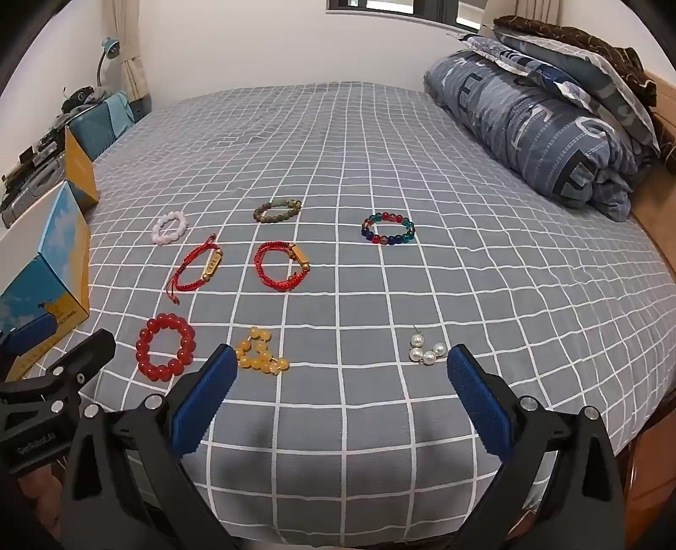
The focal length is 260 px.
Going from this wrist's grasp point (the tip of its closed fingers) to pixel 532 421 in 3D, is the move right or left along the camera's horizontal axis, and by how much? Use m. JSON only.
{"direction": "right", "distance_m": 0.055}

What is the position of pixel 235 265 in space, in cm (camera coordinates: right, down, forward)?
(-12.1, -1.1, 26.9)

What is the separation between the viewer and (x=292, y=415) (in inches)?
6.64

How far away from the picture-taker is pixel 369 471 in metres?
0.140

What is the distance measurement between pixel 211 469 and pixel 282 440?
0.062m

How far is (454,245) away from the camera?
308 mm

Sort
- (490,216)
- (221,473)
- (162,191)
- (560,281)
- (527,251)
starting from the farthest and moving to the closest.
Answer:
(162,191) > (490,216) > (527,251) > (560,281) > (221,473)

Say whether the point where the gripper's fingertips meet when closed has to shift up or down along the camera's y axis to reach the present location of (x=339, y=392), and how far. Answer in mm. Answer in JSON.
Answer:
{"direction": "down", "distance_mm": 52}

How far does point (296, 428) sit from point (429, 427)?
0.097m

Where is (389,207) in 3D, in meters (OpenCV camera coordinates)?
(0.064, -0.098, 0.359)

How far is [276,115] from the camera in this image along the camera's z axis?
745 millimetres

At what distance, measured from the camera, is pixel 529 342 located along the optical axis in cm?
21.4

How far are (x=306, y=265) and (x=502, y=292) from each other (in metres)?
0.221

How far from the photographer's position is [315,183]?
0.401m

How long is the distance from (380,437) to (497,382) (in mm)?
116

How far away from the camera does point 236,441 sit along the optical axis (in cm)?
14.8

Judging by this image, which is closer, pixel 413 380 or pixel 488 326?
pixel 413 380

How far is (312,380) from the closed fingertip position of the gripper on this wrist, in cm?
8.1

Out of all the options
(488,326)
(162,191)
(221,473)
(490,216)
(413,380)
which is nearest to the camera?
(221,473)

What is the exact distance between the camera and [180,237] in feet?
0.985

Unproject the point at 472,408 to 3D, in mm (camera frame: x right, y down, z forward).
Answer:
(48, 50, 80)

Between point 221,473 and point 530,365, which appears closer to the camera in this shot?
point 221,473

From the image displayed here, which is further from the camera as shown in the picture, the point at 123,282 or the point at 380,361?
the point at 123,282

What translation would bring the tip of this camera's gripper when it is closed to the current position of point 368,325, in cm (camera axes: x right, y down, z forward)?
(2.0, 0.8, 10.1)

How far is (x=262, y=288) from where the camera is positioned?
25.1 cm

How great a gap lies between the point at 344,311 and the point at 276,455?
0.139 metres

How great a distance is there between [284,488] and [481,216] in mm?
411
